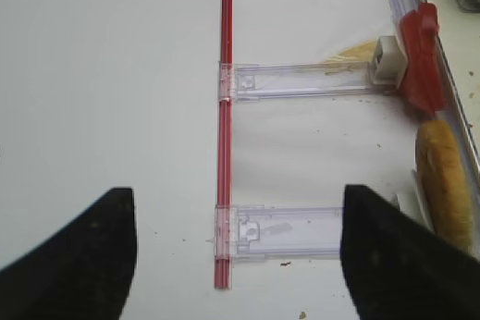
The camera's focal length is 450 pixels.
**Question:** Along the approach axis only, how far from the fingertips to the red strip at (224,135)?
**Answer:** 24.3cm

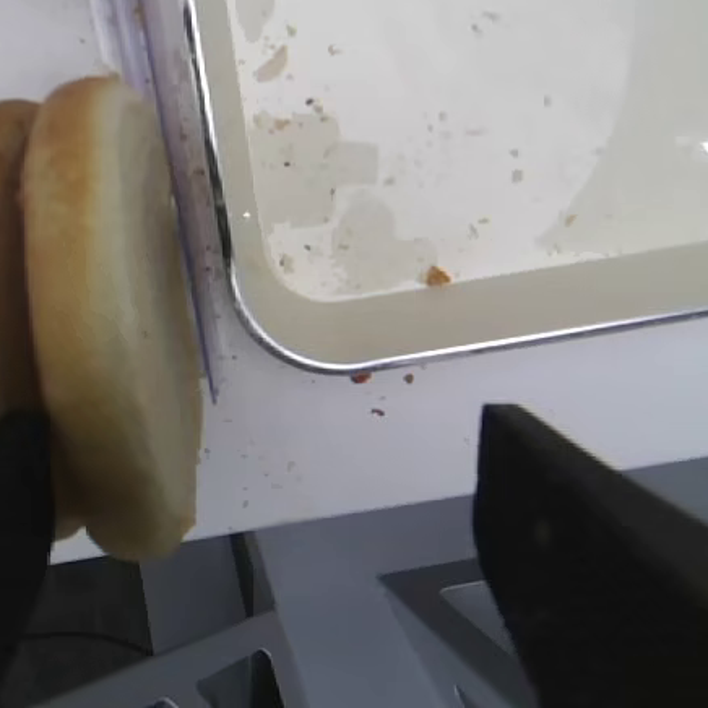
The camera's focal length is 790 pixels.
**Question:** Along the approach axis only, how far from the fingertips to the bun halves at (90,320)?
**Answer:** 0.5cm

